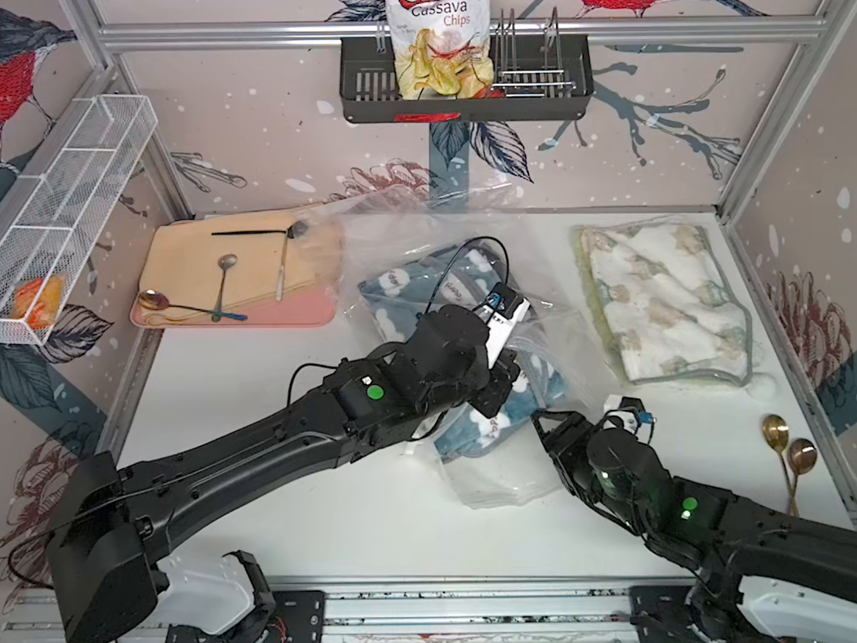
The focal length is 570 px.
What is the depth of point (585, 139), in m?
1.184
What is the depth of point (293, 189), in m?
1.236
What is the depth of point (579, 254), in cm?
112.7
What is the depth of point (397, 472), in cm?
88.4
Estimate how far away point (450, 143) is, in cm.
116.8
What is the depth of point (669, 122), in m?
1.147
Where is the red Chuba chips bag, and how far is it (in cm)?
(440, 5), 82.9 cm
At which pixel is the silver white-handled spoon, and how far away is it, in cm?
(278, 295), 108.6 cm
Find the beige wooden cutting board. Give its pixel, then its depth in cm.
(279, 249), 117.0 cm
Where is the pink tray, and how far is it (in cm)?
(312, 304), 108.2 cm
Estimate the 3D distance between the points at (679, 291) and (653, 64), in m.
0.418
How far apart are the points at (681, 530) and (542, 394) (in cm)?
28.5
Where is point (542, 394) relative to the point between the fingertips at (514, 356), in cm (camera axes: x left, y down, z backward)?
-6.1, 7.9, -12.6
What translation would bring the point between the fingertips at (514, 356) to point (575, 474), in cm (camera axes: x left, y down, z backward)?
-7.7, 14.9, 1.1
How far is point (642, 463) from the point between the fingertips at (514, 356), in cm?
19.8
